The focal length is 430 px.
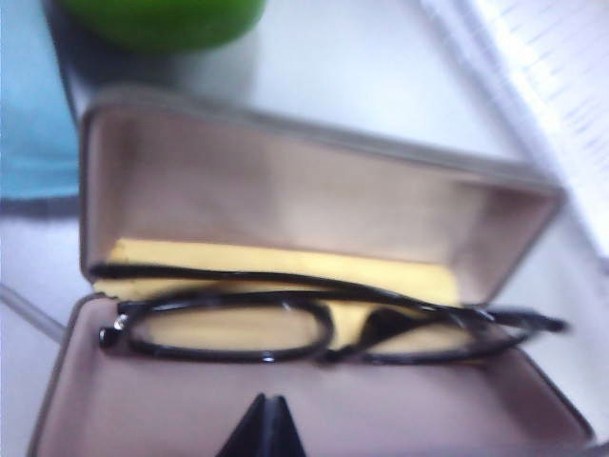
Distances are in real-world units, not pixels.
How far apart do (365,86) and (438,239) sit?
8.1cm

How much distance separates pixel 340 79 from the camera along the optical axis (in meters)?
0.195

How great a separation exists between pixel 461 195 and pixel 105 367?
12.9cm

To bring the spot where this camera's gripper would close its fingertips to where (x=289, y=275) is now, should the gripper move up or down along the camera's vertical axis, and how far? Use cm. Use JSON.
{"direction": "up", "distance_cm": 2.2}

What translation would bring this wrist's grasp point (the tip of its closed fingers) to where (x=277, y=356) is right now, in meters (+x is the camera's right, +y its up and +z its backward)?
(-0.002, -0.004, -0.047)

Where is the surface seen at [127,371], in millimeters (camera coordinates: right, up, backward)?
(-52, -40, -123)

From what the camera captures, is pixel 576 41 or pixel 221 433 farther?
pixel 576 41

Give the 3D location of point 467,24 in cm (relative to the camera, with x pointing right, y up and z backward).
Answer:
(8.0, 10.7, -22.5)

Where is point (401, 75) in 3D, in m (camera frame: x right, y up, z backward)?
(0.043, 0.074, -0.208)

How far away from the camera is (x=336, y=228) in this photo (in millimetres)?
153

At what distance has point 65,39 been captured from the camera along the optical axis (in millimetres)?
157

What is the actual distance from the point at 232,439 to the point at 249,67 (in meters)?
0.147

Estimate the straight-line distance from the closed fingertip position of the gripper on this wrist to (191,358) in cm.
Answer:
4.7

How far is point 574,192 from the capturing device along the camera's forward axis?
0.738ft

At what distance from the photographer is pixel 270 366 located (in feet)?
0.460

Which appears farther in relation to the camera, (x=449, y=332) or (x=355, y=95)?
(x=355, y=95)

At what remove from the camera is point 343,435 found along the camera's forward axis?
12.9cm

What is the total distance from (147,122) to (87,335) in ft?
0.204

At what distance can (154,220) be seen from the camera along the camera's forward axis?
0.134 metres

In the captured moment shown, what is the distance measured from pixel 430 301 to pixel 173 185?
4.04 inches

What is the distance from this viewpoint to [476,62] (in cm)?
22.4

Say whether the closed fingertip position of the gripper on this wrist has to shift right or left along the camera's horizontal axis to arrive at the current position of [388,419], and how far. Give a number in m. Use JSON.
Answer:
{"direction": "right", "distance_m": 0.033}

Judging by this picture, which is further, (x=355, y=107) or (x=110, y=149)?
(x=355, y=107)

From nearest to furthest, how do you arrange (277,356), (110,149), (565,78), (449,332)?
(110,149)
(277,356)
(449,332)
(565,78)

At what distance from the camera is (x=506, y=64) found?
226 mm

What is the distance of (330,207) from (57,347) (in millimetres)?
99

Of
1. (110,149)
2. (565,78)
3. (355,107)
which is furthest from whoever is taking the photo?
(565,78)
